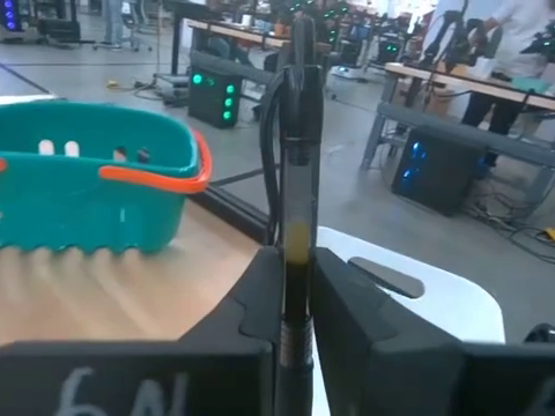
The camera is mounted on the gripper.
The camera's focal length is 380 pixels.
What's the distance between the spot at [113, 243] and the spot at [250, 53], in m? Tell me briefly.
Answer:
The distance separating the spot at [113, 243] and the spot at [250, 53] is roughly 3.126 meters.
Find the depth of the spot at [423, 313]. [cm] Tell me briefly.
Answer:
The camera sees the spot at [423, 313] at a depth of 27.6 centimeters.
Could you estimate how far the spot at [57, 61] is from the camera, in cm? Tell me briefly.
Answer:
Looking through the camera, the spot at [57, 61] is about 405.0 centimeters away.
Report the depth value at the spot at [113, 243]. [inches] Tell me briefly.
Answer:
The spot at [113, 243] sits 13.1 inches from the camera.
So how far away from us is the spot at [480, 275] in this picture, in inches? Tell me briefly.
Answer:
The range from the camera to the spot at [480, 275] is 75.9 inches.
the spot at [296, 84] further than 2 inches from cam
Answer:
yes
